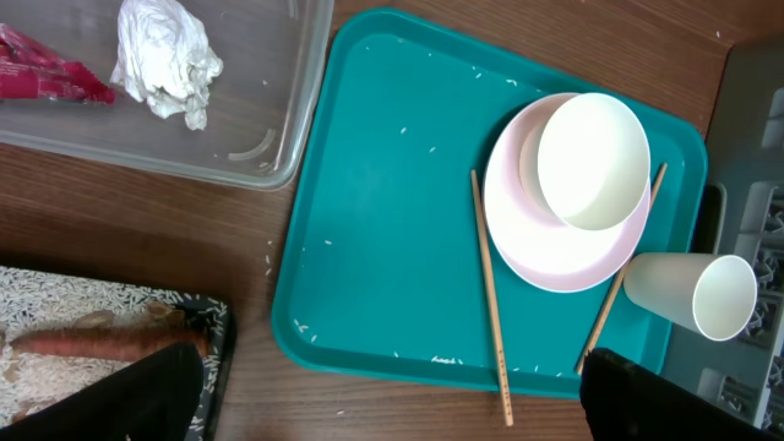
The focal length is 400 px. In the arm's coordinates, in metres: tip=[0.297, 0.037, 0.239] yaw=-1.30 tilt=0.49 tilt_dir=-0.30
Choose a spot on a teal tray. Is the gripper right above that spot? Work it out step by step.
Teal tray: at (392, 184)
Spot straight below the gripper: (310, 247)
Offset right in the picture ≈ 0.070 m
Offset up in the picture ≈ 0.053 m
Picture right, in the arm's axes = (cos(yaw), sin(yaw)) = (cos(-1.30), sin(-1.30)) = (0.267, -0.964)
Picture up, in the arm's axes = (-sin(yaw), cos(yaw)) = (0.964, 0.267)
Move = offset right · picture right + offset up · picture up = 0.070 · (0.267, -0.964) + 0.053 · (0.964, 0.267) = (0.070, -0.053) m
Goal = tip + move = (0.297, 0.037) + (0.070, -0.053) = (0.367, -0.016) m
Distance to move = √(0.070² + (-0.053)²) = 0.088 m
Lined up (within 0.02 m)? 0.088 ≥ 0.02, so no
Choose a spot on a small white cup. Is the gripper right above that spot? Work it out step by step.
Small white cup: at (692, 294)
Spot straight below the gripper: (310, 247)
Offset right in the picture ≈ 0.315 m
Offset up in the picture ≈ -0.039 m
Picture right, in the arm's axes = (cos(yaw), sin(yaw)) = (cos(-1.30), sin(-1.30)) = (0.267, -0.964)
Picture up, in the arm's axes = (-sin(yaw), cos(yaw)) = (0.964, 0.267)
Move = offset right · picture right + offset up · picture up = 0.315 · (0.267, -0.964) + (-0.039) · (0.964, 0.267) = (0.047, -0.314) m
Goal = tip + move = (0.297, 0.037) + (0.047, -0.314) = (0.344, -0.277) m
Distance to move = √(0.047² + (-0.314)²) = 0.317 m
Lined up (within 0.02 m)? 0.317 ≥ 0.02, so no
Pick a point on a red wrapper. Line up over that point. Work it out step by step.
Red wrapper: at (43, 74)
Spot straight below the gripper: (310, 247)
Offset right in the picture ≈ -0.167 m
Offset up in the picture ≈ 0.117 m
Picture right, in the arm's axes = (cos(yaw), sin(yaw)) = (cos(-1.30), sin(-1.30)) = (0.267, -0.964)
Picture up, in the arm's axes = (-sin(yaw), cos(yaw)) = (0.964, 0.267)
Move = offset right · picture right + offset up · picture up = -0.167 · (0.267, -0.964) + 0.117 · (0.964, 0.267) = (0.068, 0.192) m
Goal = tip + move = (0.297, 0.037) + (0.068, 0.192) = (0.365, 0.229) m
Distance to move = √(0.068² + 0.192²) = 0.204 m
Lined up already (within 0.02 m)? 0.204 ≥ 0.02, so no
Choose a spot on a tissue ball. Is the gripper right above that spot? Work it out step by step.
Tissue ball: at (164, 55)
Spot straight below the gripper: (310, 247)
Offset right in the picture ≈ -0.095 m
Offset up in the picture ≈ 0.131 m
Picture right, in the arm's axes = (cos(yaw), sin(yaw)) = (cos(-1.30), sin(-1.30)) = (0.267, -0.964)
Picture up, in the arm's axes = (-sin(yaw), cos(yaw)) = (0.964, 0.267)
Move = offset right · picture right + offset up · picture up = -0.095 · (0.267, -0.964) + 0.131 · (0.964, 0.267) = (0.101, 0.127) m
Goal = tip + move = (0.297, 0.037) + (0.101, 0.127) = (0.398, 0.164) m
Distance to move = √(0.101² + 0.127²) = 0.162 m
Lined up (within 0.02 m)? 0.162 ≥ 0.02, so no
